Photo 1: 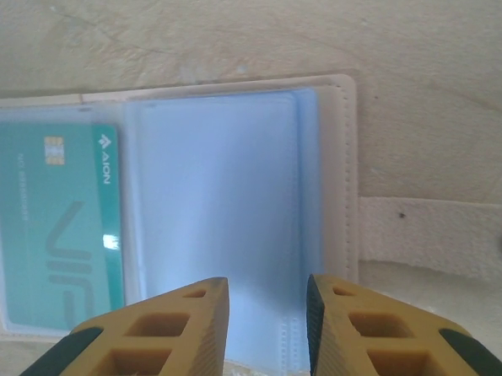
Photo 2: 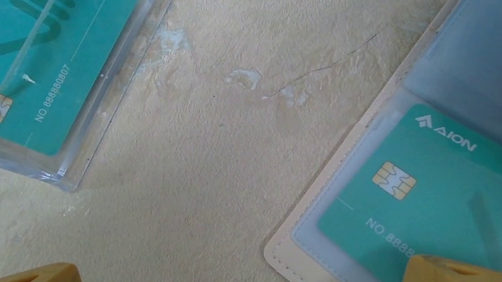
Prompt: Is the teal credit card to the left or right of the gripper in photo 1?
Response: left

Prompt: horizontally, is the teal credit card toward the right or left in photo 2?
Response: right

